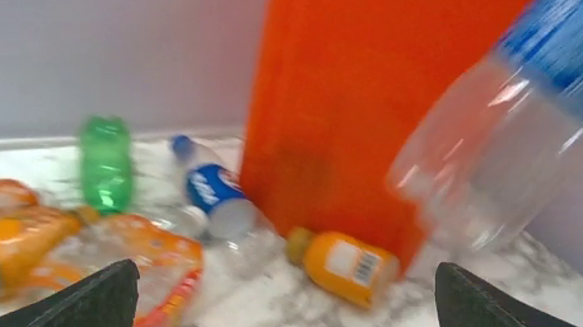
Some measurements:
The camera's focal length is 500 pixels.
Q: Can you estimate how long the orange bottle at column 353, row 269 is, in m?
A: About 0.123 m.
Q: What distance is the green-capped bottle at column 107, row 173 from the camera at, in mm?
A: I'd estimate 533 mm.
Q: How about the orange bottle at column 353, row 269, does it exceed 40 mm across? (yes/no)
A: yes
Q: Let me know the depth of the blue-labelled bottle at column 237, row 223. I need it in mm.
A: Estimated at 556 mm.
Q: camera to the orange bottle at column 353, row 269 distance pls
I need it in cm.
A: The depth is 51.1 cm.
